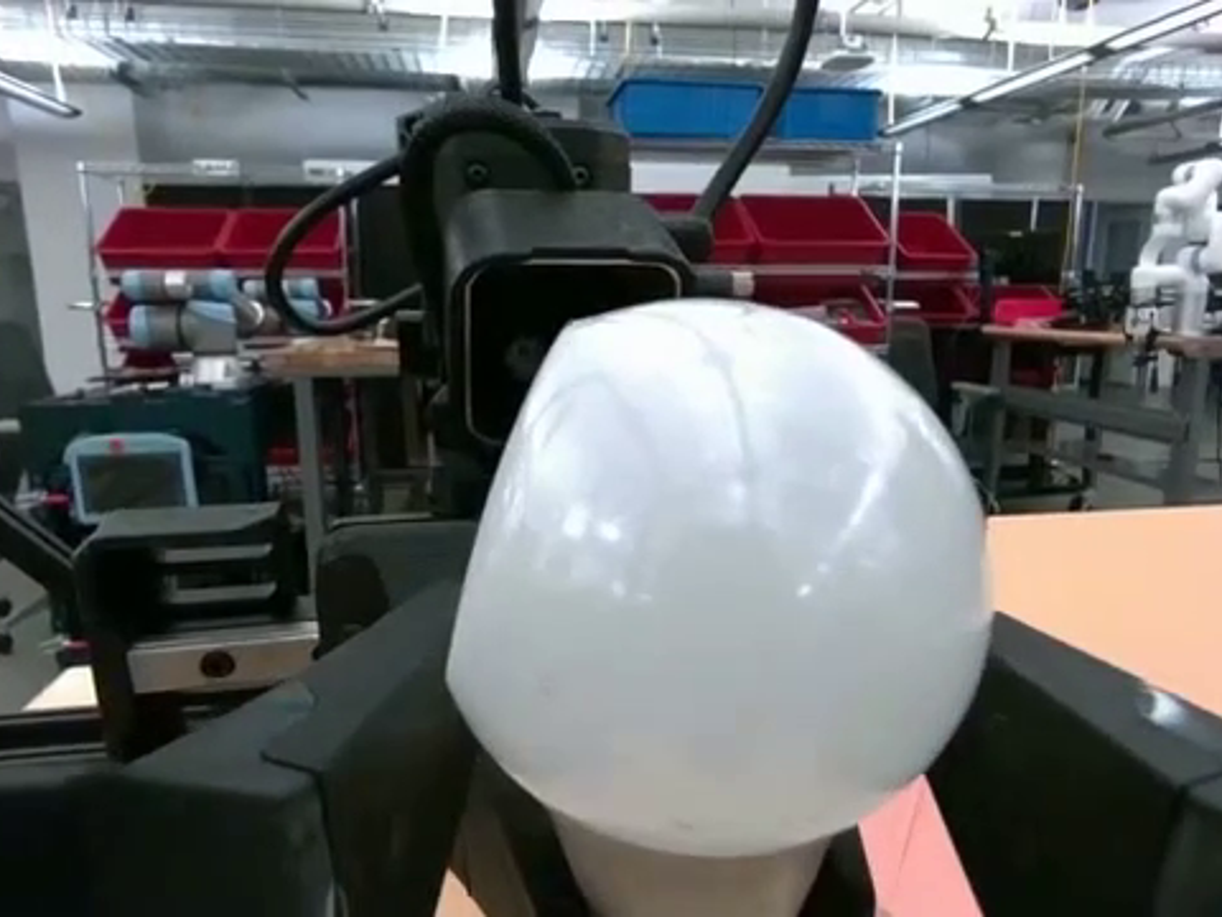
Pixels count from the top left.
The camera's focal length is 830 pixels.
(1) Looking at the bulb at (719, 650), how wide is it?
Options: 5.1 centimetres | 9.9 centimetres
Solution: 5.1 centimetres
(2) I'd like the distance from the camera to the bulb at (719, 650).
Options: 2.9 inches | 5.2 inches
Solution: 2.9 inches
